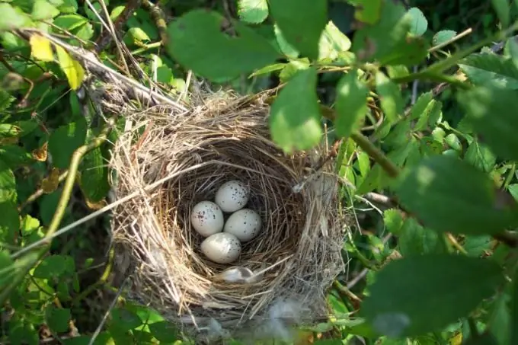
Input: Say which is nearer to the lens: the spot at (270, 55) or the egg at (222, 247).
Output: It's the spot at (270, 55).
Input: Say the depth of the spot at (99, 170). No need to be exact.
Output: Close to 371 mm.
Input: When you look at this photo, can you tell me which of the two, the spot at (490, 274) or the cluster of eggs, is positioned farther away from the camera that took it?
Output: Looks like the cluster of eggs.
Input: Say which is more distant from the camera: the spot at (162, 103) or the speckled egg at (244, 225).
Output: It would be the speckled egg at (244, 225).
Input: I want to know how far the cluster of eggs at (228, 229) is from the egg at (222, 247). No need to be exact.
Output: Just about 18 mm.
Input: What's the distance between the spot at (270, 55) and the speckled egg at (244, 225)? No need to be exact.
Output: Just about 177 mm.
